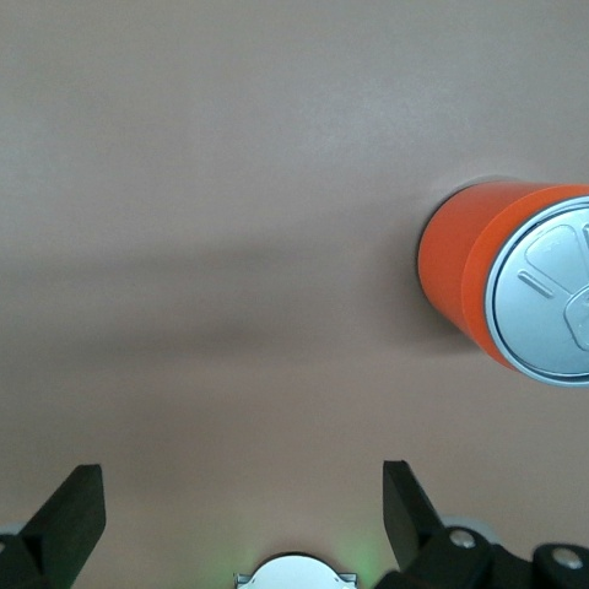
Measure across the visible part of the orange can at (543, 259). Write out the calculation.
Real size ≈ 17.2 cm
Endpoints: (537, 379), (547, 183)
Apparent size = √((547 − 537)² + (379 − 183)²) = 196 px
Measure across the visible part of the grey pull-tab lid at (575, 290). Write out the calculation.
Real size ≈ 16.1 cm
Endpoints: (575, 199), (575, 384)
Apparent size = 384 − 199 = 185 px
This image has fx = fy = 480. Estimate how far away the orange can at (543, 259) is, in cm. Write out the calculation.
Depth = focal length × real size / apparent size = 480 × 17.2 / 196 = 42.1 cm
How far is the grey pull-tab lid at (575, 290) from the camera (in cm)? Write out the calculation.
Depth = focal length × real size / apparent size = 480 × 16.1 / 185 = 41.8 cm
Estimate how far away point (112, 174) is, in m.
0.59
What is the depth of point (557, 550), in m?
0.10
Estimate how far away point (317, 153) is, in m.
0.57
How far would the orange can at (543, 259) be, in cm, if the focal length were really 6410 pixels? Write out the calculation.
Depth = focal length × real size / apparent size = 6410 × 17.2 / 196 = 562.5 cm
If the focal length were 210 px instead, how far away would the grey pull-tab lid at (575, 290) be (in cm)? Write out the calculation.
Depth = focal length × real size / apparent size = 210 × 16.1 / 185 = 18.3 cm
